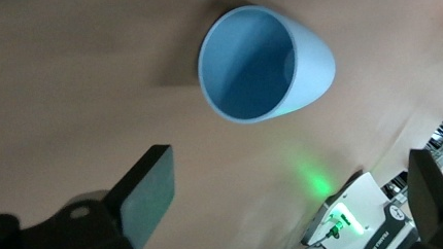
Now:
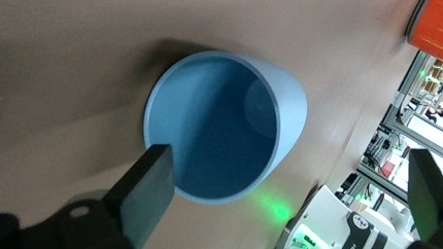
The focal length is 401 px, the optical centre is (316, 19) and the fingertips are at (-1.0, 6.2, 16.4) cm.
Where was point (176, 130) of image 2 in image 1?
[225, 65]
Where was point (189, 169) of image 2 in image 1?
[227, 95]
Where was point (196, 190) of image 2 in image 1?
[230, 111]
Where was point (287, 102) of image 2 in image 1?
[309, 58]
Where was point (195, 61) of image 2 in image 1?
[245, 12]
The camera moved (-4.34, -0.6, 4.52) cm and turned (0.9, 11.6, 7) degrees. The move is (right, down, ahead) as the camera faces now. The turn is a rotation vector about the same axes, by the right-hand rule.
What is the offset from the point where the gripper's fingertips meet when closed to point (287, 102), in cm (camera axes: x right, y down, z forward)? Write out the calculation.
Same point in image 1: (309, 58)
Lens distortion: small
Without the rotation = (309, 58) rotated by (-0.9, -11.6, -7) degrees = (232, 71)
Shift in x = 232 - 287 = -55 px
Pixels from centre = 232 - 316 = -84 px
Depth = (focal length * move right - pixels from centre * move ahead) / shift = (401 * (-4.34) - (-84) * 4.52) / (-55) = (-1740.34 - (-379.68)) / (-55) = -1360.66 / (-55) = 24.7 cm
Right of the camera = (x - centre x) * depth / focal length = (287 - 316) * 24.7 / 401 = -1.8 cm
Down from the camera = (y - centre y) * depth / focal length = (102 - 19) * 24.7 / 401 = 5.1 cm
From the fingertips = (right, down, depth) - fingertips = (-1.8, 5.1, 24.7) - (-1.0, 6.2, 16.4) = (-0.8, -1.1, 8.3) cm
Between the fingers? no
